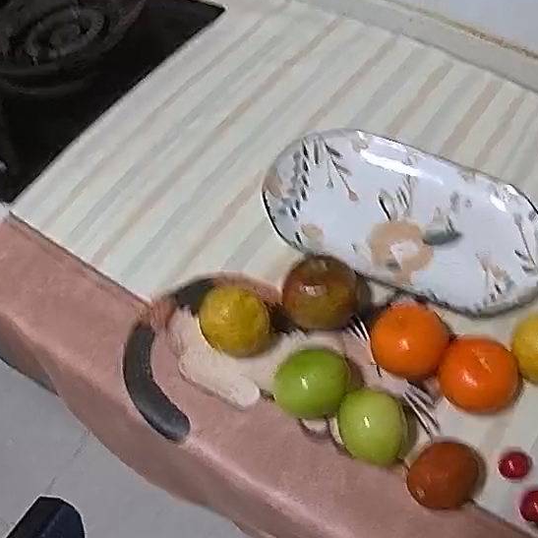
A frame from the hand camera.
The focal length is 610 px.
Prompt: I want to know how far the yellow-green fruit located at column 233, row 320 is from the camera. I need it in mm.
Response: It's 479 millimeters away.

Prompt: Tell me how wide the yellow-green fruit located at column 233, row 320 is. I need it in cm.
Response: Maybe 5.8 centimeters.

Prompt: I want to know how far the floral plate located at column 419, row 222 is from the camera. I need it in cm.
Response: Depth: 57.3 centimeters.

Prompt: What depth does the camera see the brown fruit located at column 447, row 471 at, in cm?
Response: The depth is 42.4 centimeters.

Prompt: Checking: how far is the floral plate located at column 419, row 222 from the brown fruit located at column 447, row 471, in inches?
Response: Somewhere around 9.9 inches.

